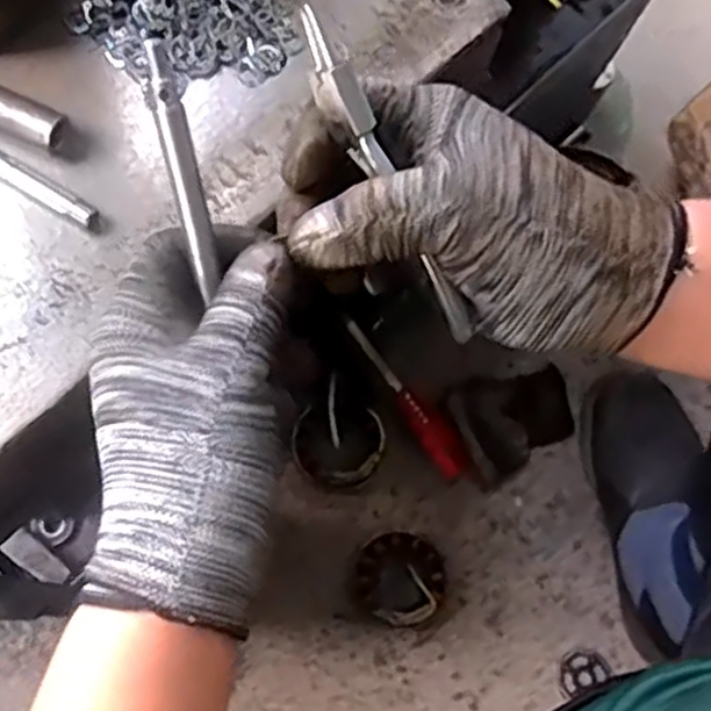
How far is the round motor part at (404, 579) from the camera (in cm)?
77.1
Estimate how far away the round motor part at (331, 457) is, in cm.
80.0
